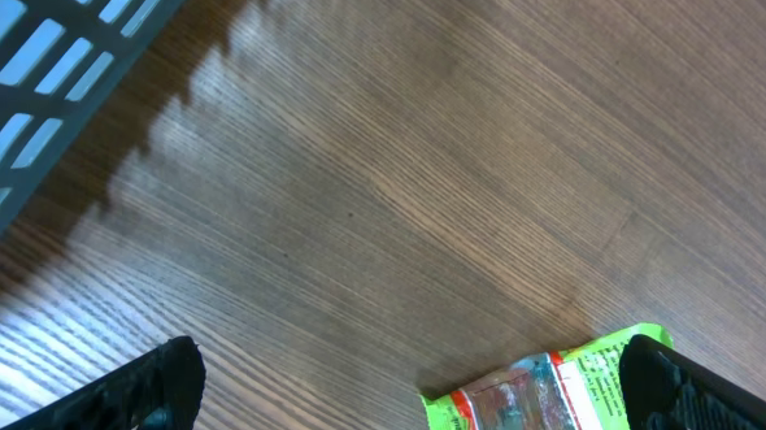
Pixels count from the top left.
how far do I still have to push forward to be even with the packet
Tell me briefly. Looks like 118 millimetres.
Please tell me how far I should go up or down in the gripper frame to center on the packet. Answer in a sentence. Shift 156 millimetres down to line up.
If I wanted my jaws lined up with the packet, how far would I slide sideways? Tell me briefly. Maybe 88 millimetres right.
